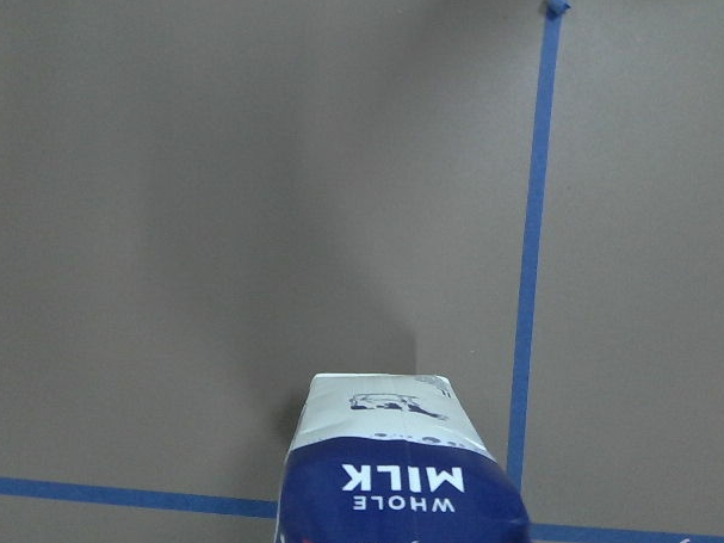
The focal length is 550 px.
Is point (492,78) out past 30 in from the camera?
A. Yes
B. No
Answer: B.
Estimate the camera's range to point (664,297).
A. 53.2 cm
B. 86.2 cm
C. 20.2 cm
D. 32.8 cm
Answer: D.
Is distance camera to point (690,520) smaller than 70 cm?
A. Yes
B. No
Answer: A.
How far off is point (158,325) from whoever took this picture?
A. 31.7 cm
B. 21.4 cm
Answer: A.
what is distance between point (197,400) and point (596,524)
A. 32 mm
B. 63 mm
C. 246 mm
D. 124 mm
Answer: C.
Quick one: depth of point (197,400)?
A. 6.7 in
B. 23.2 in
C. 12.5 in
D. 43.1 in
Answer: C.
